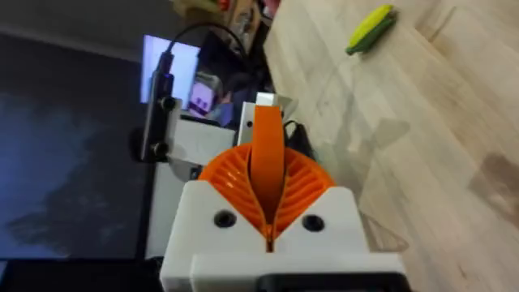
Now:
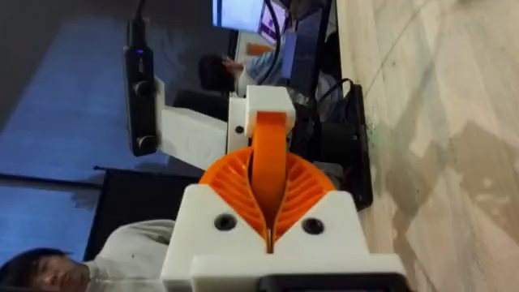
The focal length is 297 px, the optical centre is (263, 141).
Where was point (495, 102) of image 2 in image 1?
[393, 106]
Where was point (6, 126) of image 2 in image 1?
out of view
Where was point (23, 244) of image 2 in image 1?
out of view
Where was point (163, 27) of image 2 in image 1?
[84, 106]
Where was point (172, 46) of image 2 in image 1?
[93, 124]
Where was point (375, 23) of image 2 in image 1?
[307, 82]
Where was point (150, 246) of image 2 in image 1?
out of view
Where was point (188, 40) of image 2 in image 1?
[112, 119]
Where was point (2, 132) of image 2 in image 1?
out of view
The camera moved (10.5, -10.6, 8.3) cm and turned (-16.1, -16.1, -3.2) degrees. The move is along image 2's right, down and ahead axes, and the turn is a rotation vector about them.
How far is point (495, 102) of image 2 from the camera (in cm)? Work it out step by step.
In image 1: (393, 106)
Lens distortion: small
Without the rotation = (393, 106) rotated by (16.1, 16.1, 3.2) degrees = (533, 11)
Shift in y = 11 - 102 = -91 px
Pixels from centre = 11 - 141 = -130 px
Depth = (focal length * move down - pixels from centre * move ahead) / shift = (297 * (-10.6) - (-130) * 8.3) / (-91) = (-3148.2 - (-1079)) / (-91) = -2069.2 / (-91) = 22.7 cm
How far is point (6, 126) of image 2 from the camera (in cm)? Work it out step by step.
In image 1: out of view, so can't triangulate
Depth: about 197.5 cm
